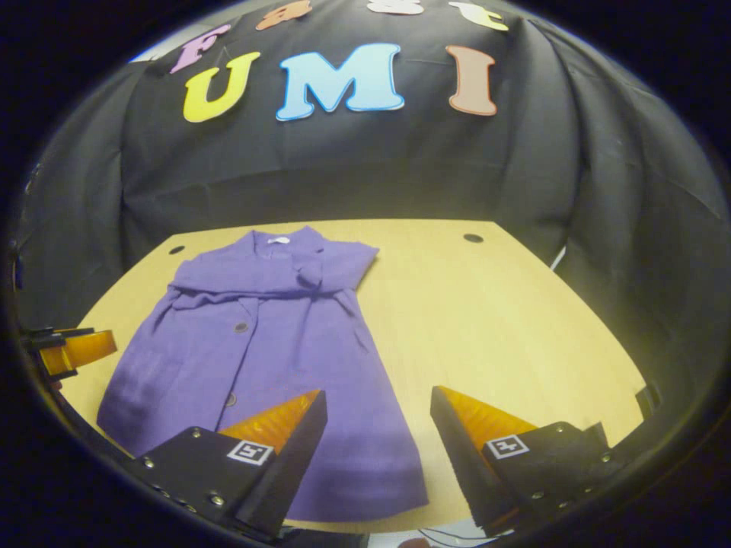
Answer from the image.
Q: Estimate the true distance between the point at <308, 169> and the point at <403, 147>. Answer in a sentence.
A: My estimate is 27.7 cm.
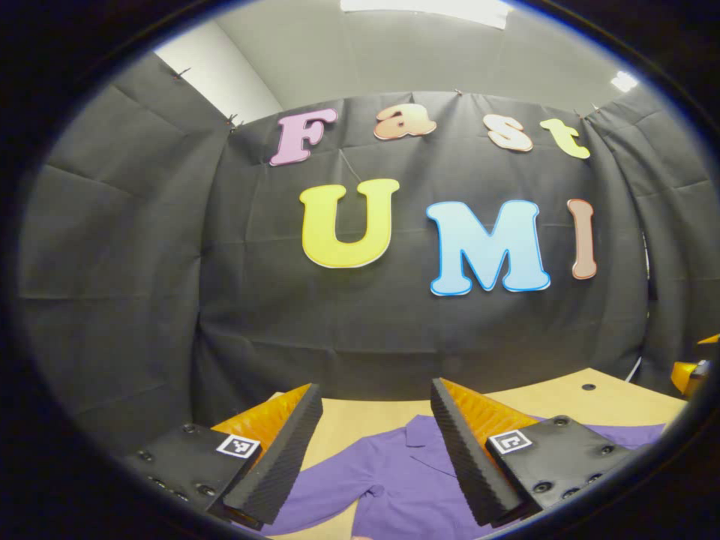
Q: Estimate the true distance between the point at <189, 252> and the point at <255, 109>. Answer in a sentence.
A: My estimate is 150.4 cm.
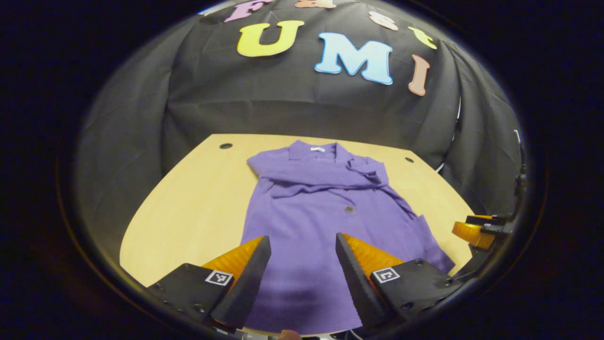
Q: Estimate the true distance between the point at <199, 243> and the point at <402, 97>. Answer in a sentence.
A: My estimate is 104.6 cm.
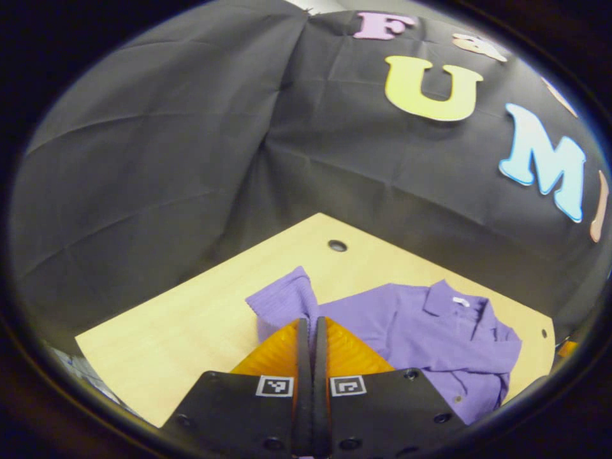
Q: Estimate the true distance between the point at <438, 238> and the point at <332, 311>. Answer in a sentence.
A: My estimate is 46.8 cm.
